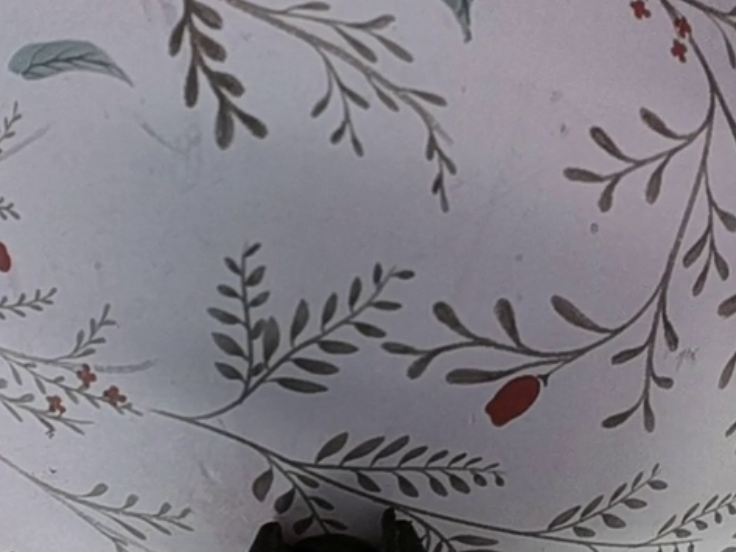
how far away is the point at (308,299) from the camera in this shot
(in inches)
3.3 in
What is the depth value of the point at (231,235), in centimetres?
8.2 cm
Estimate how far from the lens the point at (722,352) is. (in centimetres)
9.3 cm
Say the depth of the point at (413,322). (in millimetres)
87 mm
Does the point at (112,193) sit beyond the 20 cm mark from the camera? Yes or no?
no
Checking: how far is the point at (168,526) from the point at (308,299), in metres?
0.055 m
